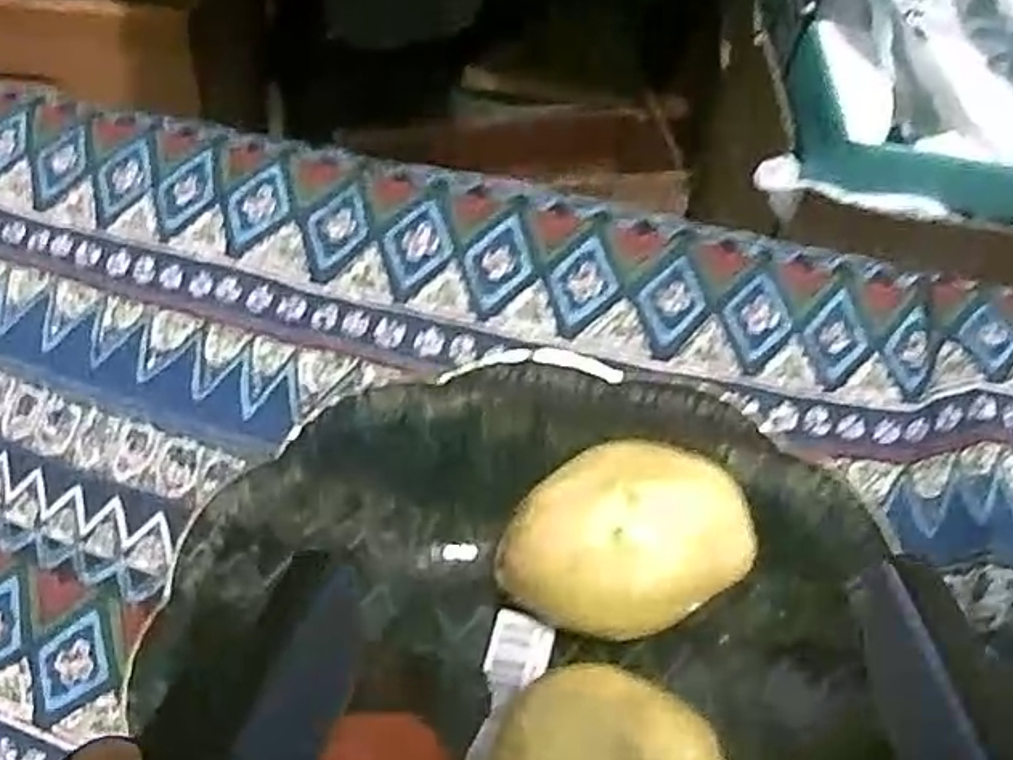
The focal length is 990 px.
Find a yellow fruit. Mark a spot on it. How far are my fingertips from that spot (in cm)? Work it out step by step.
Where the fingertips would meet: at (605, 568), depth ≈ 13.1 cm
Yellow fruit: at (626, 535), depth ≈ 28.5 cm
Forward = object depth − fingertip depth = 28.5 − 13.1 = 15.4 cm
Right of the fingertips ≈ 0.6 cm
Down from the fingertips ≈ 3.1 cm
Distance = √(forward² + right² + down²) = √(15.4² + 0.6² + 3.1²) = 15.7 cm
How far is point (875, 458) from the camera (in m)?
0.373
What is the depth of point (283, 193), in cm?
40.5
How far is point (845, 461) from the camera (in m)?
0.374
